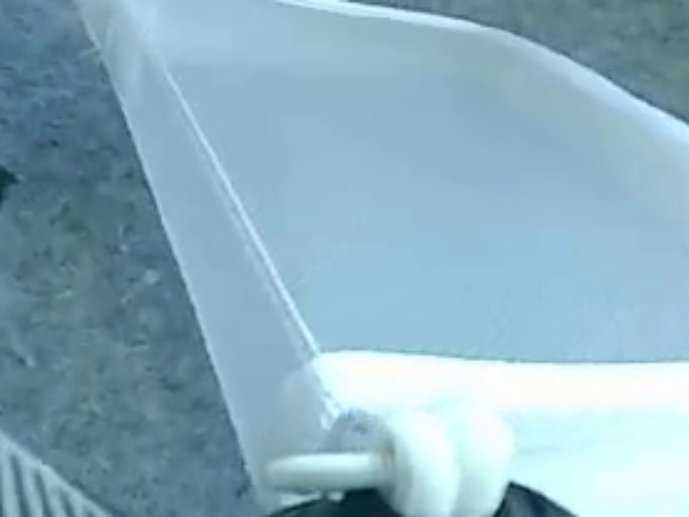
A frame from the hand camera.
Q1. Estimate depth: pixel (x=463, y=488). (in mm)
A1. 116 millimetres.

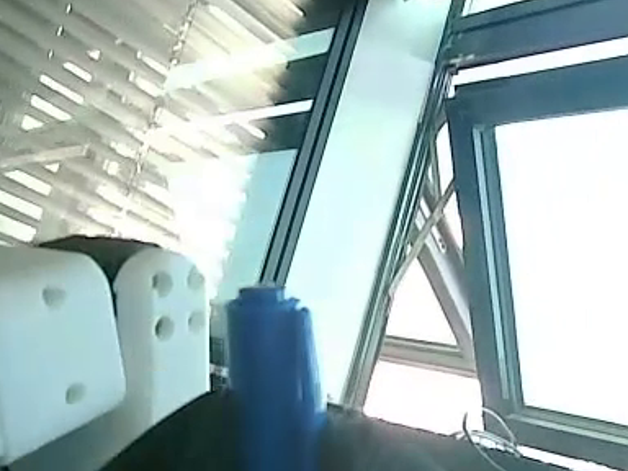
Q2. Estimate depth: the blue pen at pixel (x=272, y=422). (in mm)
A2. 120 millimetres.

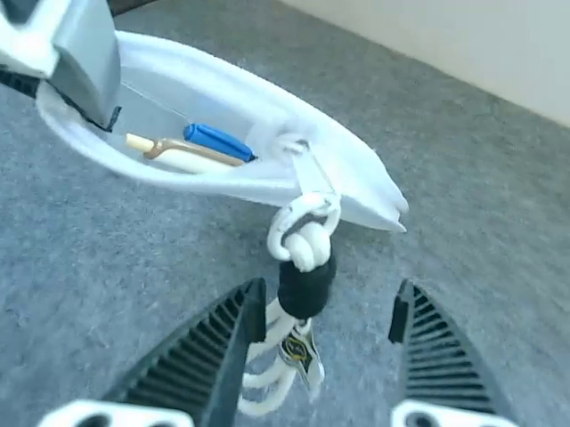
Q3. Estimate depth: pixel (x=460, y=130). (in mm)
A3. 390 millimetres.

